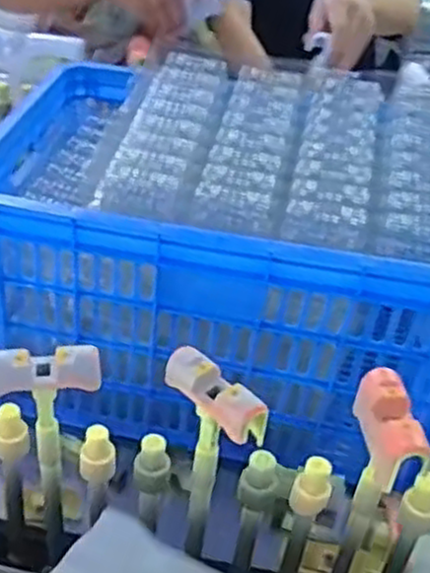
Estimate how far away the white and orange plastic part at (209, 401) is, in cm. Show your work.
Endpoints: (169, 358), (264, 435)
Real span: about 8.1 cm
Span in the image = sqrt((264 - 169)^2 + (435 - 358)^2) = 122 px
Focal length: about 740 px
Distance = focal length * real span / span in the image = 740 * 8.1 / 122 = 49.1 cm
